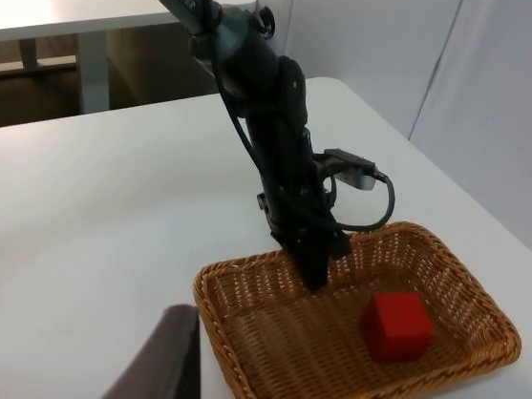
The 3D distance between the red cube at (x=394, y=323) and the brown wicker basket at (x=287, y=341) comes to 110 mm.
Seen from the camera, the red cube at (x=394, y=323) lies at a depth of 569 mm.
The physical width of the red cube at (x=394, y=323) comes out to 72 mm.
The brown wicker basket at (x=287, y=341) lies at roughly 604 mm from the camera.
